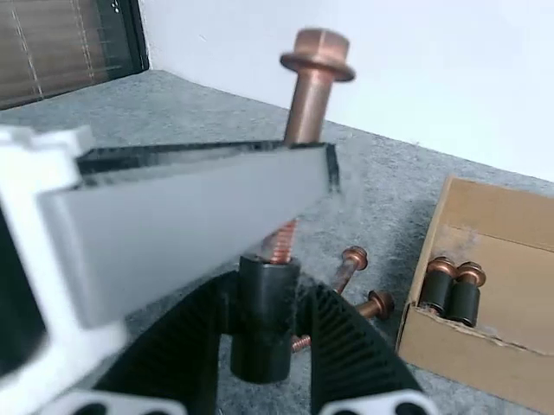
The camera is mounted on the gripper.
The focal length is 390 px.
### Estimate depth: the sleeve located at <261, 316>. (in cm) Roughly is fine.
The depth is 11 cm.

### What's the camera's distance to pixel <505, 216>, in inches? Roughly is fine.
12 in or so.

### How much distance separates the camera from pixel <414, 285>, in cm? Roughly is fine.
Looks like 21 cm.

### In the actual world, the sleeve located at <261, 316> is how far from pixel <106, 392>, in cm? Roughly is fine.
~4 cm

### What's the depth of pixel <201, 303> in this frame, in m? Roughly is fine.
0.10 m.

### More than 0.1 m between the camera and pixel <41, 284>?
nope

